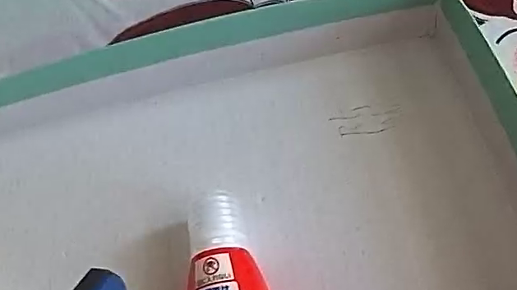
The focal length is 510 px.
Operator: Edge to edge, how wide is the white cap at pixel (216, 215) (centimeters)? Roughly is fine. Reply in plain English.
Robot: Edge to edge, the white cap at pixel (216, 215) spans 2 centimeters.
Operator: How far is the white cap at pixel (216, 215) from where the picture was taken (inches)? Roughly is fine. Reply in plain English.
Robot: The estimated depth of the white cap at pixel (216, 215) from the camera is 6 inches.
